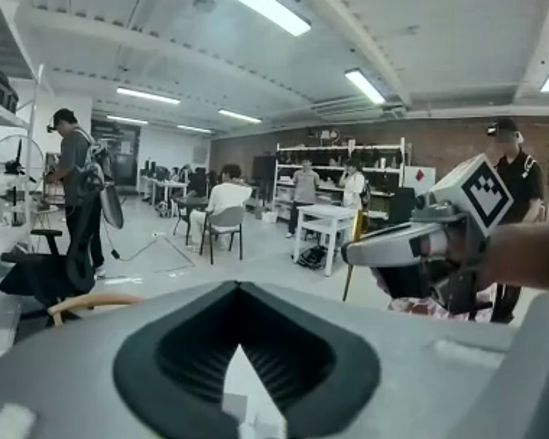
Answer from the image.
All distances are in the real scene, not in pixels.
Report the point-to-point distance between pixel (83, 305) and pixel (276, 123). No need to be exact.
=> Around 4.9 m, point to point.
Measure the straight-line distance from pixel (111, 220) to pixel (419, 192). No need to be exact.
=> Looks like 4.2 m.
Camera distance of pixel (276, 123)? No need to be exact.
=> Around 4.7 m.
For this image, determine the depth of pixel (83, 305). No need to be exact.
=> It's 0.6 m away.
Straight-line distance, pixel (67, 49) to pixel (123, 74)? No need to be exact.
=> Around 1.2 m.
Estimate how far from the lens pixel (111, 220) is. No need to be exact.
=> Estimated at 1.6 m.
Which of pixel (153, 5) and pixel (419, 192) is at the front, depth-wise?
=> It's pixel (153, 5).
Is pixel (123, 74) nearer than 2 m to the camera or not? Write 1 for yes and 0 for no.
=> 0
